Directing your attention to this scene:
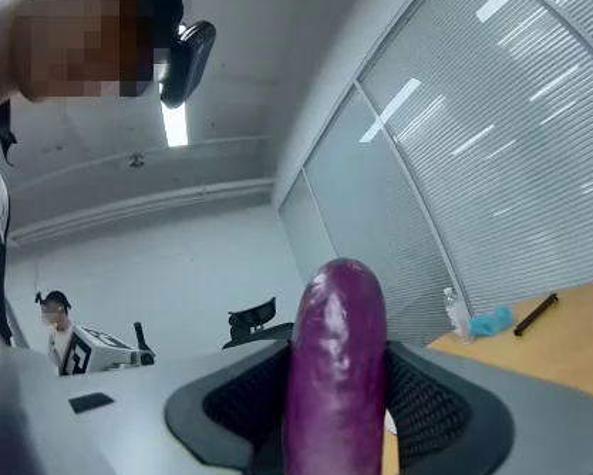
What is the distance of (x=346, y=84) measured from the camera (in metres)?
1.38

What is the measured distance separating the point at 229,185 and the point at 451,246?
259.3 cm

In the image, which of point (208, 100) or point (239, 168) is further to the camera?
point (239, 168)

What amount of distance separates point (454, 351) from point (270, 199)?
318.4 centimetres

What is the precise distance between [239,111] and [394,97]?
2.35 metres

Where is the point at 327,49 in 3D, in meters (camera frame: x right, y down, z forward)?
(0.194, -1.598, 1.462)

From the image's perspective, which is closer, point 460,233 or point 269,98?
point 460,233

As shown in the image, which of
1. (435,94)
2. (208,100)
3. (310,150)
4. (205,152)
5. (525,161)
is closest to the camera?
(525,161)

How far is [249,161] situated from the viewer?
3.30 m

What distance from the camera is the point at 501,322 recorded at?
0.53 m

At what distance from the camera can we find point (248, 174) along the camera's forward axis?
3.26 m

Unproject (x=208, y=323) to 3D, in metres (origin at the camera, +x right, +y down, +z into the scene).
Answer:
(-1.178, 1.109, 2.695)

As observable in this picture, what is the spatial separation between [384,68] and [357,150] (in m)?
0.59

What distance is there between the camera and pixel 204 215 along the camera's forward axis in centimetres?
317.5

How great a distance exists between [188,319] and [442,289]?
2.89m

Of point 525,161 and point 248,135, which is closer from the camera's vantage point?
point 525,161

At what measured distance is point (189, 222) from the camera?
309.4 cm

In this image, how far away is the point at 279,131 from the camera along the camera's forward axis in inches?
102.52

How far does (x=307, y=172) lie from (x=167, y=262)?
2250 millimetres

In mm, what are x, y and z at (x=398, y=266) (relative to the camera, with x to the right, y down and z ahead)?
(704, 206, 1365)

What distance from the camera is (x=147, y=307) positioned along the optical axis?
2607mm

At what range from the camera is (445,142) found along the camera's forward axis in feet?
2.83

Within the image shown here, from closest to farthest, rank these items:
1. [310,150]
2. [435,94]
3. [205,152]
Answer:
[435,94]
[310,150]
[205,152]
